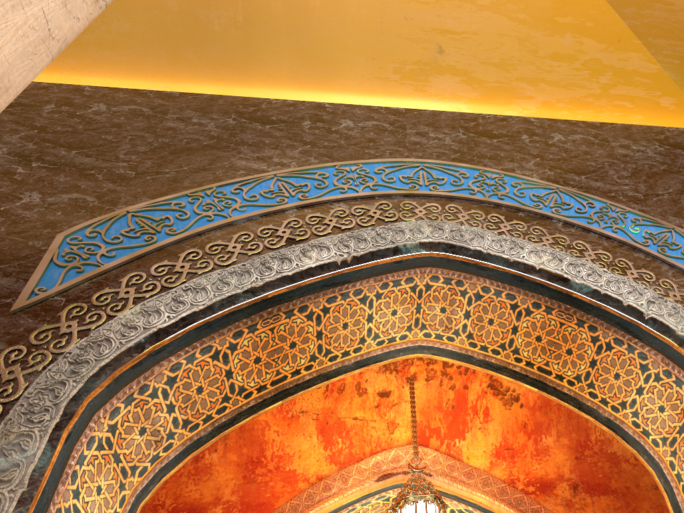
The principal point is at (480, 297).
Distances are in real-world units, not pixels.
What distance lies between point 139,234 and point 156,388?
109 cm

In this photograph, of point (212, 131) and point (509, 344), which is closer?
point (509, 344)

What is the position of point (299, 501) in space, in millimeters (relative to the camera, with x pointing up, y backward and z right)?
(-2095, -5843, -1808)

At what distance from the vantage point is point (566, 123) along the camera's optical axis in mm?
5893

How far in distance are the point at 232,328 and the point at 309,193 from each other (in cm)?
132

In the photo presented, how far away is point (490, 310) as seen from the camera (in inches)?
171

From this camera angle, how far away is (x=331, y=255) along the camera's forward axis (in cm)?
370

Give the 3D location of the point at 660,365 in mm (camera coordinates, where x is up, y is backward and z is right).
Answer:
(-463, -3884, 1245)

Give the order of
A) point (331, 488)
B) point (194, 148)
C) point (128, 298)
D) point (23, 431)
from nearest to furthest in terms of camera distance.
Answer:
point (23, 431), point (128, 298), point (194, 148), point (331, 488)

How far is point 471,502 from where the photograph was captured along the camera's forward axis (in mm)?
6206

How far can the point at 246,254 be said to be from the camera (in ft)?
12.3

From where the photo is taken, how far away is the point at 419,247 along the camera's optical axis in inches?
160

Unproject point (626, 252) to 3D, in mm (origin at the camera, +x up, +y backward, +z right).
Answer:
(343, -4390, 1134)

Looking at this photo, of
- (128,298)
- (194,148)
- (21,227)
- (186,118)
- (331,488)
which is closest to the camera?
(128,298)

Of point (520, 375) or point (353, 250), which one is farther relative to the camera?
point (520, 375)

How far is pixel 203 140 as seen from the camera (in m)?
4.67

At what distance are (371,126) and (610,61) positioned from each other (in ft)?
8.49

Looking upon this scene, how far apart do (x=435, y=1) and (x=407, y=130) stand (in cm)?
126

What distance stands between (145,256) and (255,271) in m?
0.76

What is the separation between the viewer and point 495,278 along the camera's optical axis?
4121 mm

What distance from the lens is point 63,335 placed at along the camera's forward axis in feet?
10.1

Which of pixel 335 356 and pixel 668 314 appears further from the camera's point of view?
pixel 335 356

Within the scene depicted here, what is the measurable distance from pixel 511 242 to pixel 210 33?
3524 mm
